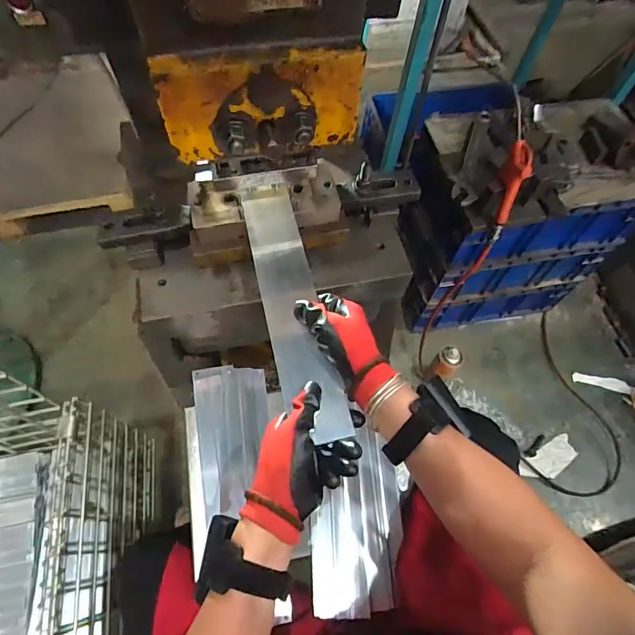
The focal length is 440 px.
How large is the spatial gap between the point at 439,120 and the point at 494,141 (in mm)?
139

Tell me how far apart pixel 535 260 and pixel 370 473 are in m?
0.79

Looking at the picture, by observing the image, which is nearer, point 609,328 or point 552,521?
point 552,521

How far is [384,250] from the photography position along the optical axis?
62.1 centimetres

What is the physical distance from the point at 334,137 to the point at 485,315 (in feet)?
3.52

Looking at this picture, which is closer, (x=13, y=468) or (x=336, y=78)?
(x=336, y=78)

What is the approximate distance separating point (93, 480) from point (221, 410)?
294mm

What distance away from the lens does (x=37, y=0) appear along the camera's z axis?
0.49 meters

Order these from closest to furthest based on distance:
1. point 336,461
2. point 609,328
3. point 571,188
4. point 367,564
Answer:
point 336,461, point 367,564, point 571,188, point 609,328

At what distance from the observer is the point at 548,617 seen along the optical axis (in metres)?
0.31

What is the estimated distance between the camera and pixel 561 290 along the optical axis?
134.5 centimetres

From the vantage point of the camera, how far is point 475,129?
98.9 centimetres

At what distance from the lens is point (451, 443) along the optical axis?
0.39m

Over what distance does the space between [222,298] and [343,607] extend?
40.7cm

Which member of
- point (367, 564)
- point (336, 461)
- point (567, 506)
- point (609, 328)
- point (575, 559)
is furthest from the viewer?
point (609, 328)

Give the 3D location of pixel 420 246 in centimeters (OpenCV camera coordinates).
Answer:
(27.0, -18.7, 114.7)

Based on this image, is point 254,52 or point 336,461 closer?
point 254,52

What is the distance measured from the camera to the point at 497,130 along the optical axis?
3.381 feet

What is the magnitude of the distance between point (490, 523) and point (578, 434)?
1.08 metres

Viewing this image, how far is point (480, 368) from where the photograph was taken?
4.528 feet

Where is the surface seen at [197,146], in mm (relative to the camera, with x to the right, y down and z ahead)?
(-108, -154, 393)

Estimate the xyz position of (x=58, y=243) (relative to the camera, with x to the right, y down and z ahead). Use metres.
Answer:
(-0.821, -0.234, 1.383)

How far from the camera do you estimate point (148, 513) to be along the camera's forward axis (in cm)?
93.6
